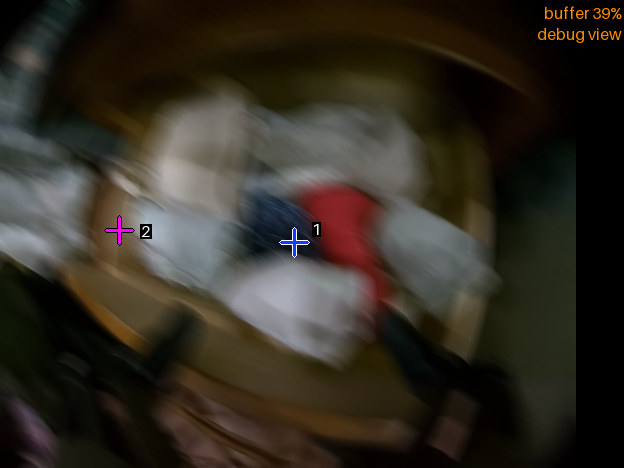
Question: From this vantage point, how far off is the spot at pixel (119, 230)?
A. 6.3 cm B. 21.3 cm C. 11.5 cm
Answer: B

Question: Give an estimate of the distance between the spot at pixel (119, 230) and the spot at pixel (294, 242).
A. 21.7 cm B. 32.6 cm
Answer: A

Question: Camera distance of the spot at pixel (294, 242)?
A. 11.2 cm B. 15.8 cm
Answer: B

